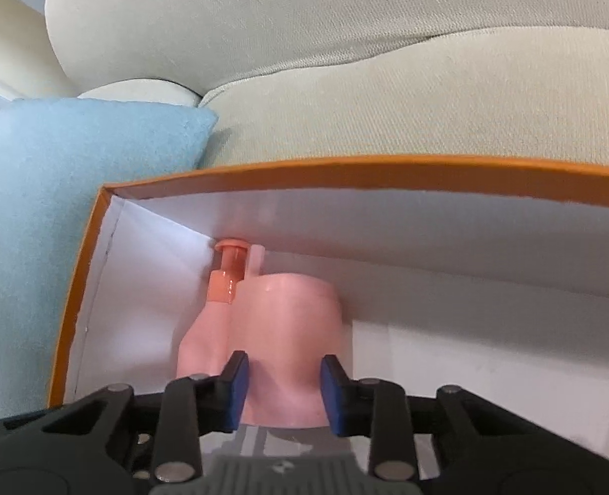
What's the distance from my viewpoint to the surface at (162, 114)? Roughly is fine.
It's about 30 centimeters away.
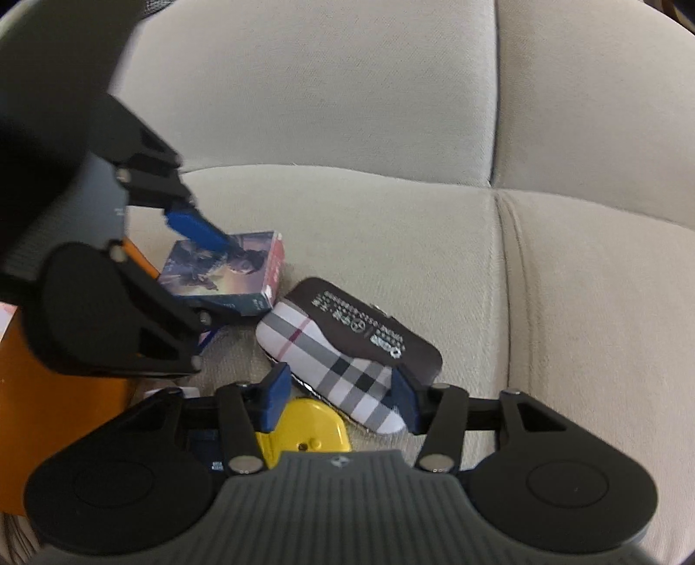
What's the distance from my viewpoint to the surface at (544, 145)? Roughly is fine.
It's about 27 centimeters away.
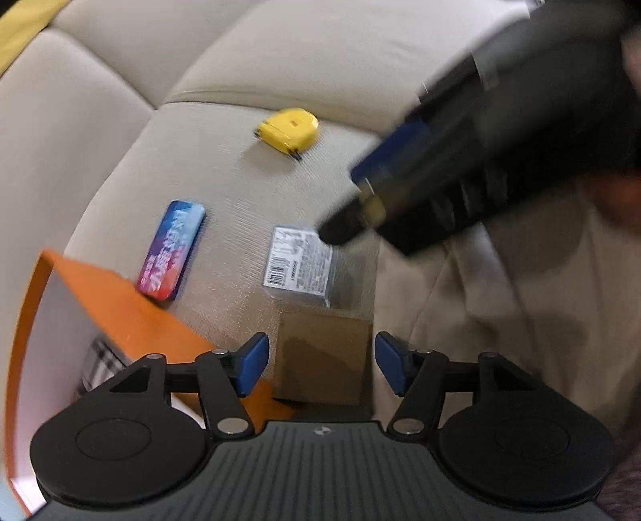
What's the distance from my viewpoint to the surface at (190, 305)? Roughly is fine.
It's about 22 centimeters away.
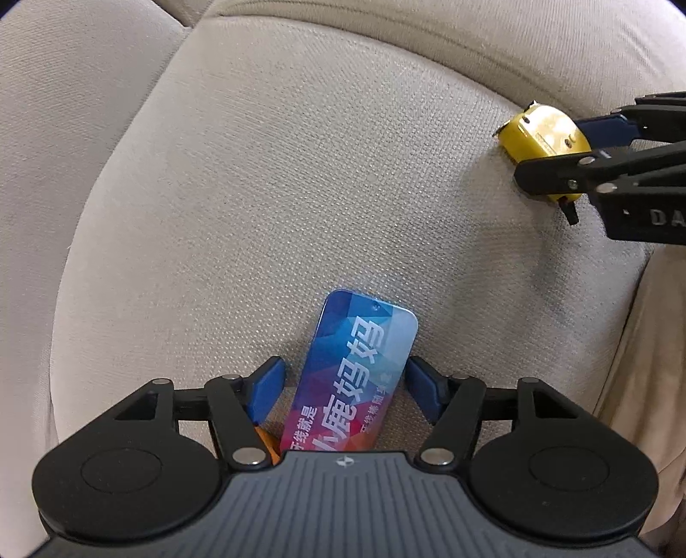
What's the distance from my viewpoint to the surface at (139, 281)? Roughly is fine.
It's about 19 centimeters away.
